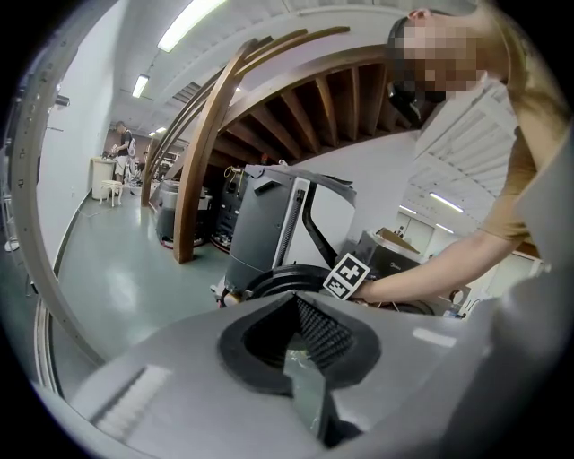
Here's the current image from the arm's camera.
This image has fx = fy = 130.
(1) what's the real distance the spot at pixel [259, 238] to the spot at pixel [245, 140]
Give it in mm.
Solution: roughly 1081 mm
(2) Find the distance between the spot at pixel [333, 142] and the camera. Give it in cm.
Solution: It's about 154 cm away.
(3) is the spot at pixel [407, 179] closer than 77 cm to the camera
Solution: no
